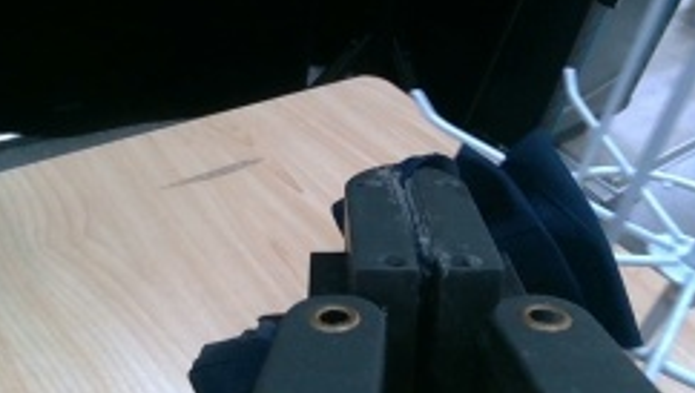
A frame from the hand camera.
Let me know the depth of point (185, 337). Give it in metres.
Point (185, 337) sits about 0.376 m away.
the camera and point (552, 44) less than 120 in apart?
yep
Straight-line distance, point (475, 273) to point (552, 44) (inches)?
Approximately 56.2 in.
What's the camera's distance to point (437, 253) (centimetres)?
Close to 8.4 cm.
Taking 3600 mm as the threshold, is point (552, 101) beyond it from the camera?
nope
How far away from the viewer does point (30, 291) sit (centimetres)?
Its depth is about 38.3 cm.
